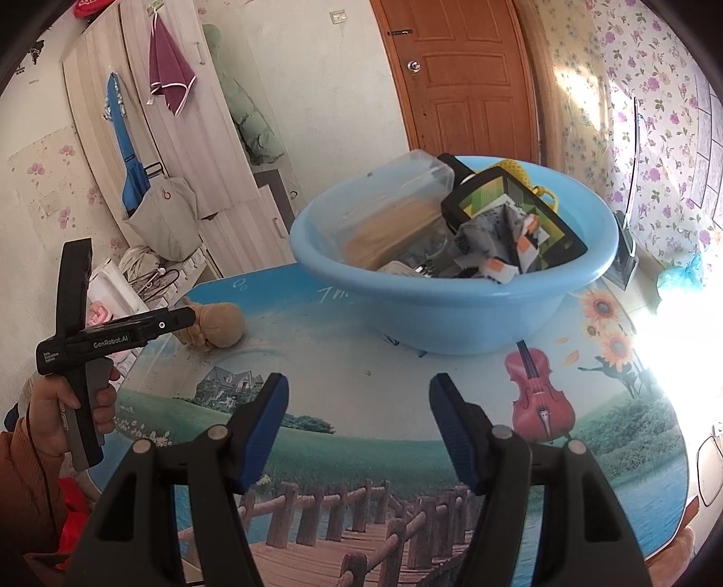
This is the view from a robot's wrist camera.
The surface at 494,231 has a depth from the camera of 11.9 cm.
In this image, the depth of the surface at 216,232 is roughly 97.0 cm.
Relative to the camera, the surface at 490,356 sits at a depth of 18.2 cm.
